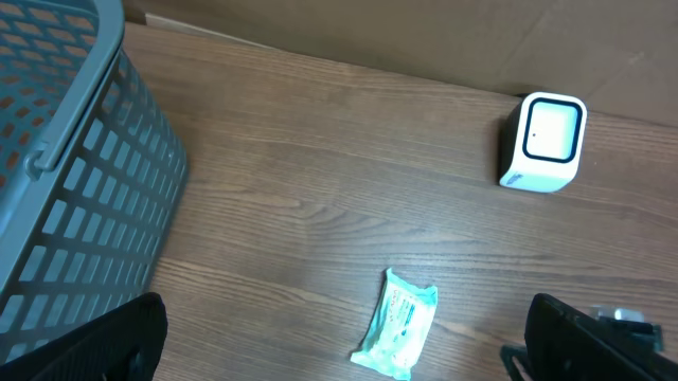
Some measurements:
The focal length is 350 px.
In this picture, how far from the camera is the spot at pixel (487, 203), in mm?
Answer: I'd say 516 millimetres.
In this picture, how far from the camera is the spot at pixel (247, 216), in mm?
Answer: I'd say 508 millimetres.
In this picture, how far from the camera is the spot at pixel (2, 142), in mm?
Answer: I'd say 474 millimetres.
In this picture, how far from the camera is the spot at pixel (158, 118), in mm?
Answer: I'd say 390 millimetres.
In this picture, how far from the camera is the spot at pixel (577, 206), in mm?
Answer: I'd say 515 millimetres.
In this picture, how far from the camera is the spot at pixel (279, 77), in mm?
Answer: I'd say 579 millimetres.
